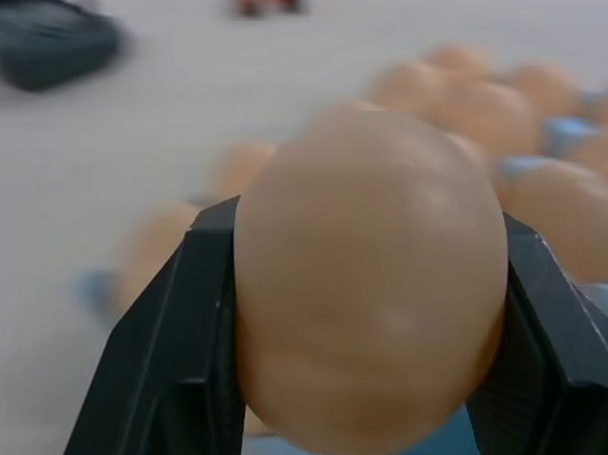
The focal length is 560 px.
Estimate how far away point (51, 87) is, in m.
0.391
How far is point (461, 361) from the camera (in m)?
0.067
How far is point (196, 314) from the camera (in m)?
0.063
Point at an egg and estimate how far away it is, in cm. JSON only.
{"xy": [371, 240], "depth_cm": 6.5}
